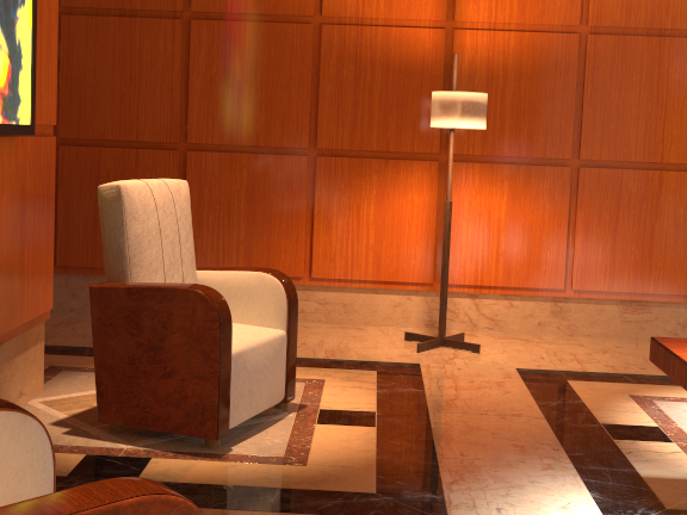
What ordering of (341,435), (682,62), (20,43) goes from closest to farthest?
(20,43) < (341,435) < (682,62)

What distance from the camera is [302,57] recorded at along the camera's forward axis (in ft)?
21.0

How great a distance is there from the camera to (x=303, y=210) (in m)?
6.50

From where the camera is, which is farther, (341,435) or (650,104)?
(650,104)

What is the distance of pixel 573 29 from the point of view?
250 inches

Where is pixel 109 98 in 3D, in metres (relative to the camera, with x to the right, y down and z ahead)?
(-1.44, -0.98, 6.46)

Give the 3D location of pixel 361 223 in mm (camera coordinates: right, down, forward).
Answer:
(113, -210, 6496)

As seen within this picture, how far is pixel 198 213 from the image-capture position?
6523 millimetres

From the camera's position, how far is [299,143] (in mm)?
6453

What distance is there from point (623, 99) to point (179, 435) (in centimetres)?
364

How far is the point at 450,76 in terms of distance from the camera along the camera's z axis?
6.40 m

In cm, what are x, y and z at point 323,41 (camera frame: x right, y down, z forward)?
(-12, -132, 638)

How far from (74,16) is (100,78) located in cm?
41

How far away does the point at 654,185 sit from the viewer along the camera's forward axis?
641cm

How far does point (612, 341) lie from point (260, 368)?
2995 millimetres

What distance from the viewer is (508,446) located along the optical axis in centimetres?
414

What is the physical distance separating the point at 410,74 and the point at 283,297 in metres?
2.43

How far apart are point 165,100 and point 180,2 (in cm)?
60

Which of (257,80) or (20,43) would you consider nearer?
(20,43)

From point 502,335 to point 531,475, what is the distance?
2719 millimetres

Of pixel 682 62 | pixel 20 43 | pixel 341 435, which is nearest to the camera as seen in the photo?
pixel 20 43

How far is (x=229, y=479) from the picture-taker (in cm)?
360

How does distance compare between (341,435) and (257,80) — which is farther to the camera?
(257,80)
